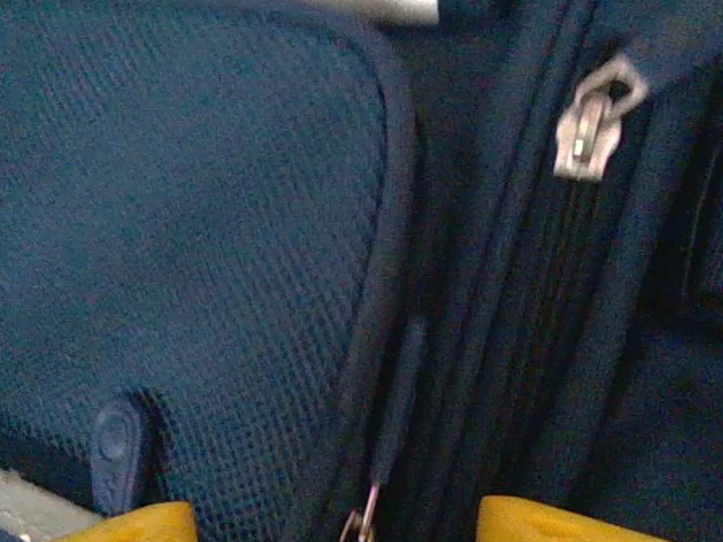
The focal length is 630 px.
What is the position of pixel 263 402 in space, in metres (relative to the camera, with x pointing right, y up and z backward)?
(-0.016, -0.022, -0.104)

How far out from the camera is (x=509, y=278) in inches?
4.17

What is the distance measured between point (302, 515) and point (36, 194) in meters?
0.09

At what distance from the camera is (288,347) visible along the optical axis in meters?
0.10

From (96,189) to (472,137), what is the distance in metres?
0.08

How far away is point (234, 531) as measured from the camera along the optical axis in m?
0.10

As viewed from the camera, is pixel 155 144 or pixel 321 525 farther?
pixel 155 144

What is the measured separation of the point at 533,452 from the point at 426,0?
8.4 cm

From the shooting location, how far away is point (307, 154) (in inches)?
4.33

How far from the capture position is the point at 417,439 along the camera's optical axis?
0.10 metres

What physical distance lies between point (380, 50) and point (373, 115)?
11mm

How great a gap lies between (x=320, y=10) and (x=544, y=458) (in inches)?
3.44

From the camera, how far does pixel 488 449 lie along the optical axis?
10.4 cm

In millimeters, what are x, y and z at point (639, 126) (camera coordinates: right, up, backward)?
(46, 24, -106)

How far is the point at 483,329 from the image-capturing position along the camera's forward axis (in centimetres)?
10.4

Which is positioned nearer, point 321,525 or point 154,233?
point 321,525

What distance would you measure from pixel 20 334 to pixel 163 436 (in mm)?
47

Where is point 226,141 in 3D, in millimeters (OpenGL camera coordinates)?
(-25, 24, -118)

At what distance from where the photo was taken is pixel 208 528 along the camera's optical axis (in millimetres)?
104

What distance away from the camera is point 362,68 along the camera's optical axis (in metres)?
0.11
